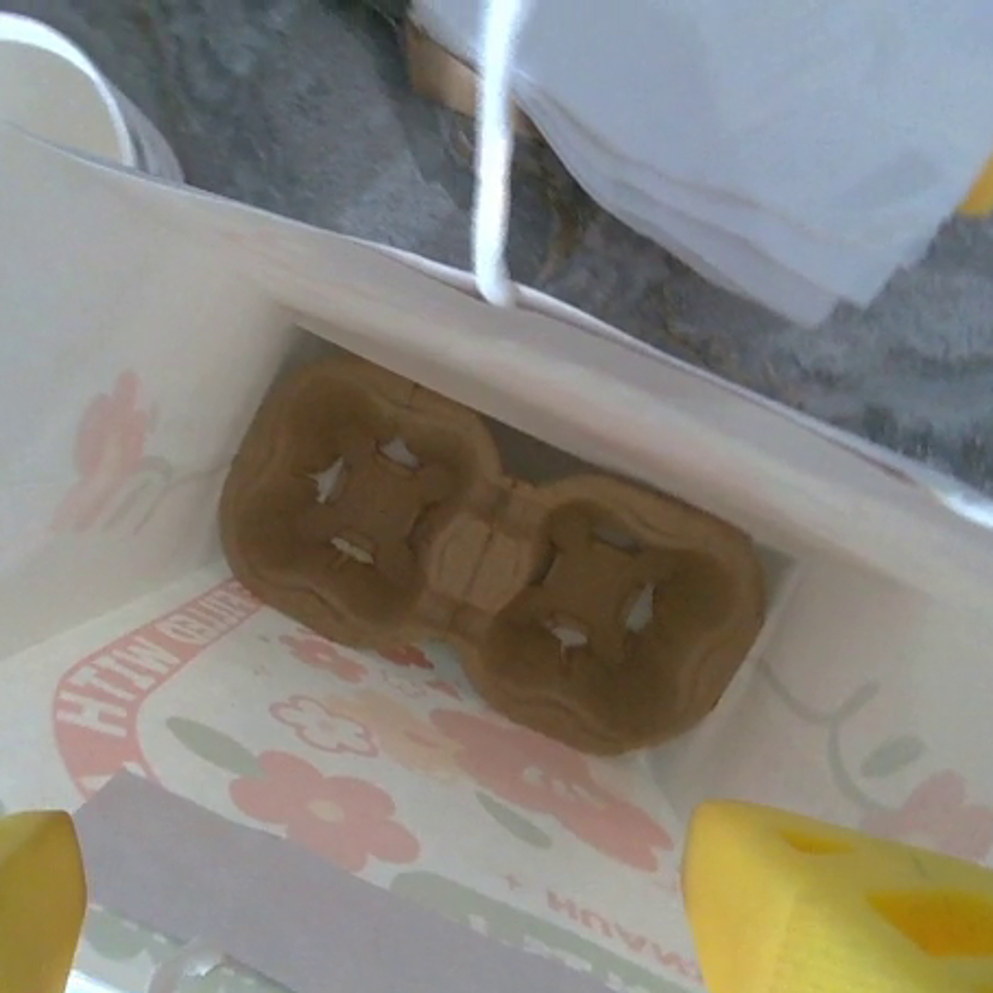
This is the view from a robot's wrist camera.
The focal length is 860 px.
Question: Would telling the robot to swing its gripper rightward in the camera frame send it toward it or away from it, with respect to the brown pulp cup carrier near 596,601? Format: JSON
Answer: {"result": "toward it"}

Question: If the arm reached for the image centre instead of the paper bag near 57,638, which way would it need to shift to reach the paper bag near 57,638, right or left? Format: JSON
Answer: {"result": "left"}

